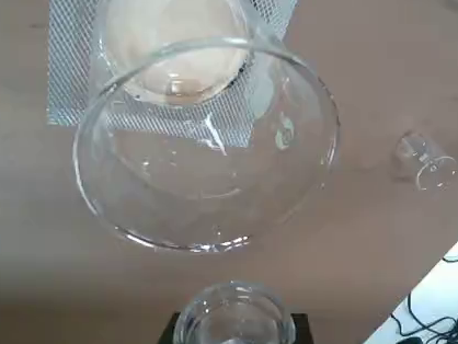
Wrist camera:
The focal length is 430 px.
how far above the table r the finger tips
The drop is 28.6 cm.

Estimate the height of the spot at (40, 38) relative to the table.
It's 0.0 cm up.

